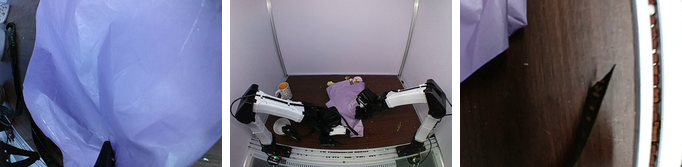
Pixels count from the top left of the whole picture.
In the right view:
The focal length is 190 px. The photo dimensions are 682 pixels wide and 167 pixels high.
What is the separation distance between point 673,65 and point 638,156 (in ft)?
0.237

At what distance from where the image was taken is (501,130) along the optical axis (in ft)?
0.425

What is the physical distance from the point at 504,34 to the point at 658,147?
0.427ft

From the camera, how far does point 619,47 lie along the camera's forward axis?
0.414ft

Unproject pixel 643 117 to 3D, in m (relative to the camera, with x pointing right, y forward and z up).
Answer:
(0.051, 0.128, -0.024)

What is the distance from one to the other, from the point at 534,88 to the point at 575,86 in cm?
2.7

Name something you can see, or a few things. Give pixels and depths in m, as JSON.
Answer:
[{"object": "black ribbon", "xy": [586, 122], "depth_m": 0.129}]

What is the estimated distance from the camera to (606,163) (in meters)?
0.131

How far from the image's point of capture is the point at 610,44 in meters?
0.126

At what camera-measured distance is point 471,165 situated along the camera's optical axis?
0.131 m

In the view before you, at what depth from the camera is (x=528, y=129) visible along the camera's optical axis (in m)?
0.129

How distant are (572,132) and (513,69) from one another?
6.0cm

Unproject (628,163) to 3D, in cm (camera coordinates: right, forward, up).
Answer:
(4.3, 13.1, -5.9)

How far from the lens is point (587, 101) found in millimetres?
128

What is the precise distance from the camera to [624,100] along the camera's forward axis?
0.128 m
